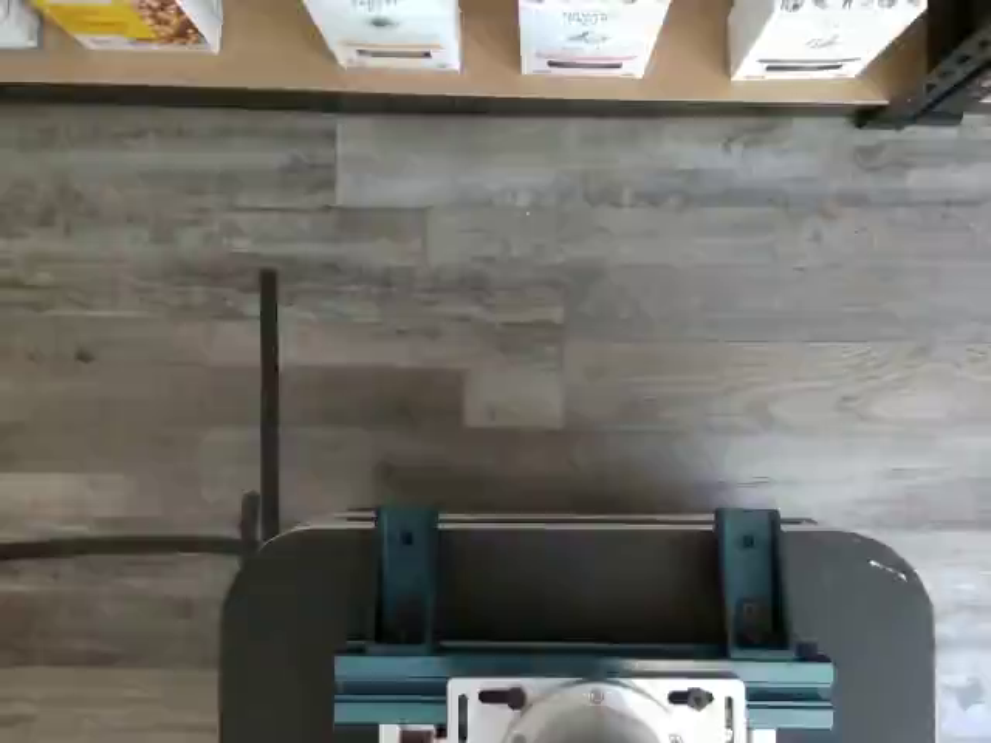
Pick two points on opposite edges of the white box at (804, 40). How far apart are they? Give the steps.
Physical size: about 14.4 cm
Opposite edges: (730, 40), (892, 40)
Size in the image = 892 - 730 = 162 px
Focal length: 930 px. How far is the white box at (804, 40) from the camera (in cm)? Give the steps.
Distance from the camera = focal length * physical size / size in the image = 930 * 14.4 / 162 = 82.7 cm
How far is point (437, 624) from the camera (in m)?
0.653
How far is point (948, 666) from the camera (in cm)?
96.4
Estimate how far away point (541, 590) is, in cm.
66.0
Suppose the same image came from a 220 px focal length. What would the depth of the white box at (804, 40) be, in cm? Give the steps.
Distance from the camera = focal length * physical size / size in the image = 220 * 14.4 / 162 = 19.6 cm
